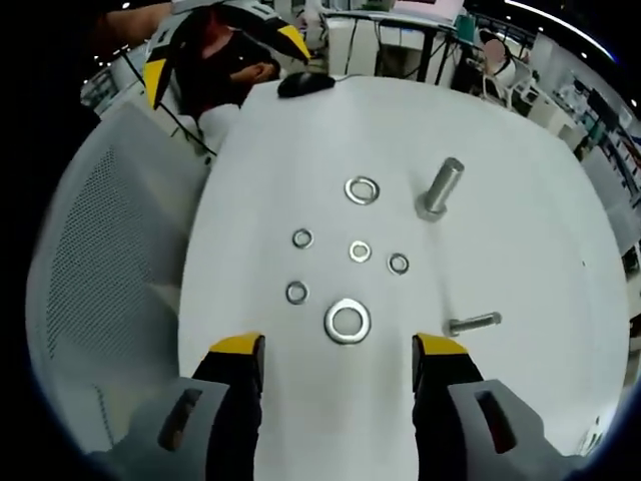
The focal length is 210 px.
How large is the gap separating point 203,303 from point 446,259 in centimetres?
22.0

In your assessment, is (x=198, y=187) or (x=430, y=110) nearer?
(x=198, y=187)

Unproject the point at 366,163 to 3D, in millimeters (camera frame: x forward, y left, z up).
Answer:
(223, -43, 90)

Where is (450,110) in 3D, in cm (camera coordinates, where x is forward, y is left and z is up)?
(29.7, -23.5, 25.7)

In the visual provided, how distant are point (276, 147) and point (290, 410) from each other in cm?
27.4

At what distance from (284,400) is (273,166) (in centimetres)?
22.9

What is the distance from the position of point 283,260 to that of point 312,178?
0.09 meters

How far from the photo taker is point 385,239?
0.18 meters

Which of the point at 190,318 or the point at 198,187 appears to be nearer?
the point at 190,318

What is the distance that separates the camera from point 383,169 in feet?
0.72

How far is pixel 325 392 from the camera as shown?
0.13 metres

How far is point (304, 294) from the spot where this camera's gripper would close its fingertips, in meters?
0.05

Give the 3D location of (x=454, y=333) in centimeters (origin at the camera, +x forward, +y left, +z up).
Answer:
(13.6, -10.0, -7.0)

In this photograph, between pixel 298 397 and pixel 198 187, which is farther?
pixel 198 187

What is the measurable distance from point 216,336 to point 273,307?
5.7 cm

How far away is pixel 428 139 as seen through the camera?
0.812 feet

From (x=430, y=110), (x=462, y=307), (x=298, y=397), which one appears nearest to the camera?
(x=298, y=397)

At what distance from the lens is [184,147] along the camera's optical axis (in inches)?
7.98

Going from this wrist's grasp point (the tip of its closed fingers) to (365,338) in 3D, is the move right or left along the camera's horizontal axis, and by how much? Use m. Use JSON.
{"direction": "right", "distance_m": 0.024}

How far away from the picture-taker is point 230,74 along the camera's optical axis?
58.3 cm

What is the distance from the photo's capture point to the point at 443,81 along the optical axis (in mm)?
1328

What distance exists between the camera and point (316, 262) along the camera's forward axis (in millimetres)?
174

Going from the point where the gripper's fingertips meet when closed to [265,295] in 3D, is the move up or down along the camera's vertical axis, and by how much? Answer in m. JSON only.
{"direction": "up", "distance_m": 0.022}

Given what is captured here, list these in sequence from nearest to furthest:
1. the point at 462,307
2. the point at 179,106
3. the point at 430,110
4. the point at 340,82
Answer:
1. the point at 462,307
2. the point at 430,110
3. the point at 340,82
4. the point at 179,106

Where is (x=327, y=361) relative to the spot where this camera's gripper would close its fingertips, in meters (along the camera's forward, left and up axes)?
(0.014, 0.005, -0.023)

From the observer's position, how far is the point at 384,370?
13.4 centimetres
